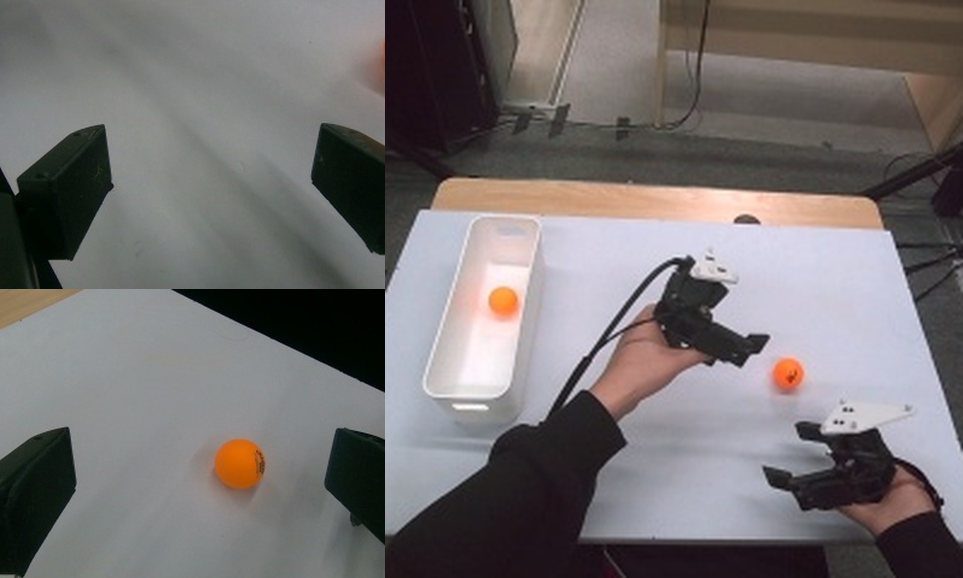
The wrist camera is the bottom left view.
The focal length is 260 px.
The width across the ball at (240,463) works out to 3.7 centimetres.
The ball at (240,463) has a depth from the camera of 19.6 centimetres.
